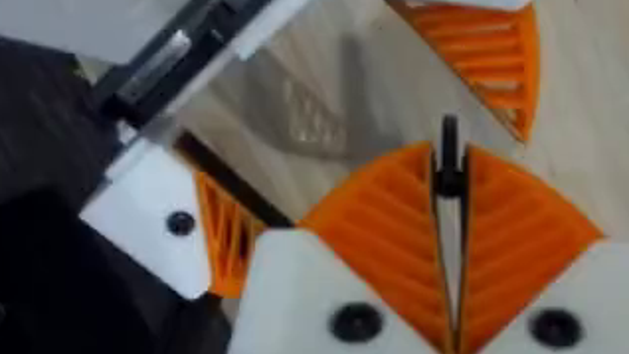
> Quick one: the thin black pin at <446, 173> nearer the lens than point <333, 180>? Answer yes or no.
yes
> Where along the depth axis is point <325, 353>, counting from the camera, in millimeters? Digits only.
136
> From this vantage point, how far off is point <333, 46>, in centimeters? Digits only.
42.4
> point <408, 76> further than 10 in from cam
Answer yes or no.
yes
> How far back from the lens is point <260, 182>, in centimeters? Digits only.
46.6
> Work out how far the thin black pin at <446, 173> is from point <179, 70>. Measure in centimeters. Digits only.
9.9
